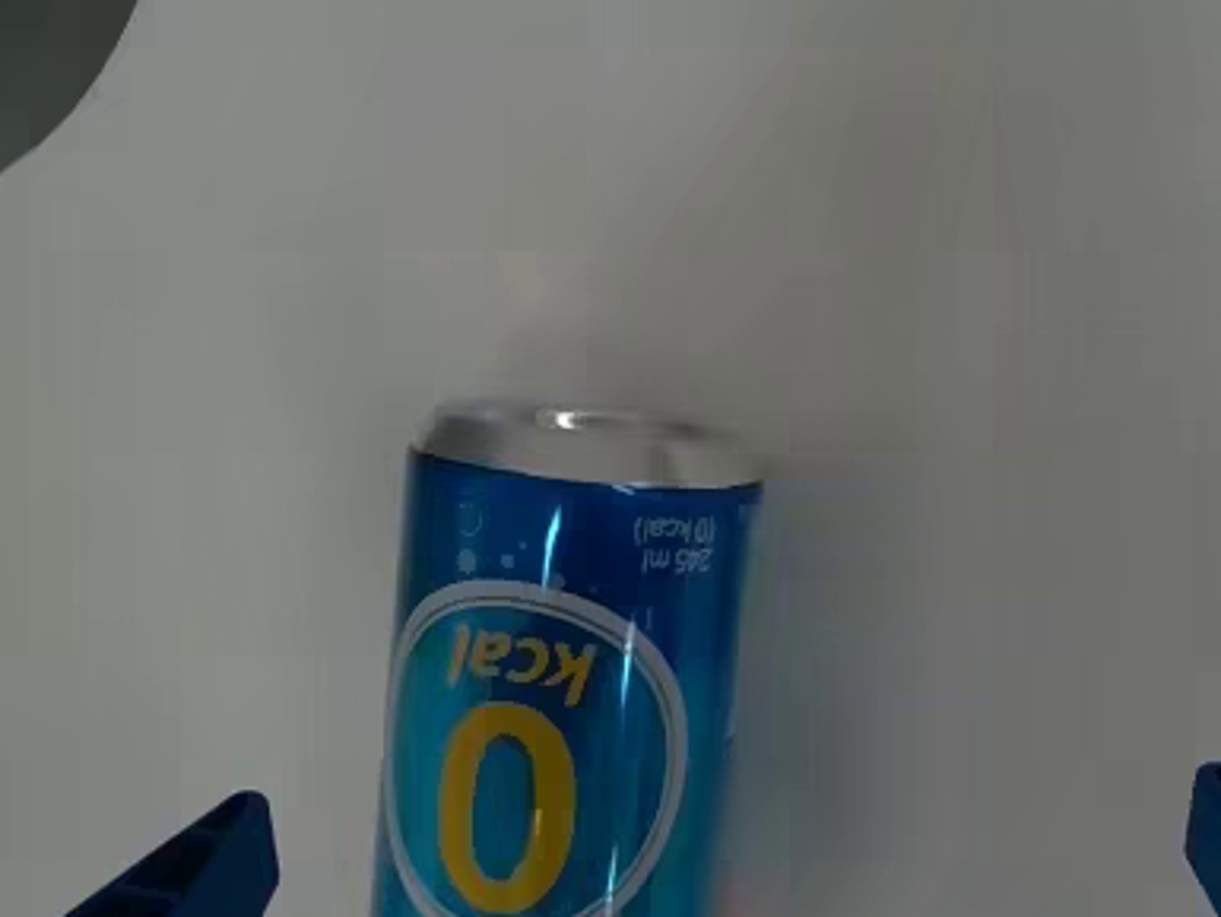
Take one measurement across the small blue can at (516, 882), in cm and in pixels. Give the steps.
Physical size ≈ 4.9 cm
Edge pixels: (376, 868), (710, 903)
Size in pixels = √((710 − 376)² + (903 − 868)²) = 336 px
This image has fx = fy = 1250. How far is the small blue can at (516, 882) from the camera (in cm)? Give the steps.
Depth = focal length × physical size / size in pixels = 1250 × 4.9 / 336 = 18.2 cm
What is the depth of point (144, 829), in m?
0.260
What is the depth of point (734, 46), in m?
0.201
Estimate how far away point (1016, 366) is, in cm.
18.8
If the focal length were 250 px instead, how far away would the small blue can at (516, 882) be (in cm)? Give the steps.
Depth = focal length × physical size / size in pixels = 250 × 4.9 / 336 = 3.6 cm
